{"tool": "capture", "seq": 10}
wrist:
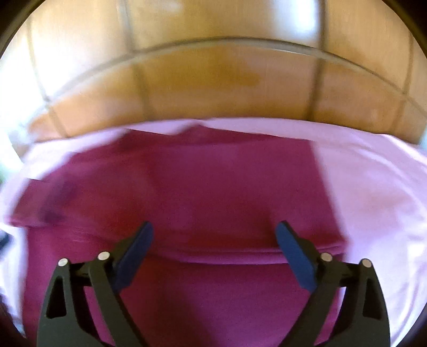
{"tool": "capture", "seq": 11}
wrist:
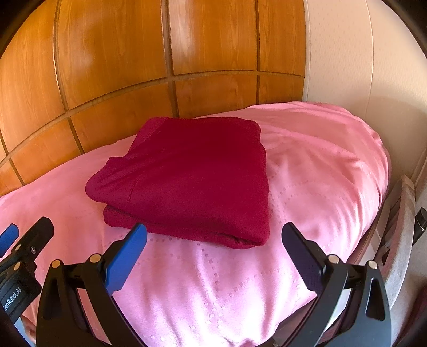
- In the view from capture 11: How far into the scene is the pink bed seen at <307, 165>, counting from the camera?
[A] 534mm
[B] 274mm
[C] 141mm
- B
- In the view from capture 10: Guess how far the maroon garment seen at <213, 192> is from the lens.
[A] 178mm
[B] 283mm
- A
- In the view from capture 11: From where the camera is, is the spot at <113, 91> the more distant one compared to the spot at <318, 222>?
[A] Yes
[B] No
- A
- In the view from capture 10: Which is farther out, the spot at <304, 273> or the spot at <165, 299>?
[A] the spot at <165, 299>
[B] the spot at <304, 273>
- A
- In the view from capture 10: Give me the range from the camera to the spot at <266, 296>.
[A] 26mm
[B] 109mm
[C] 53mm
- B
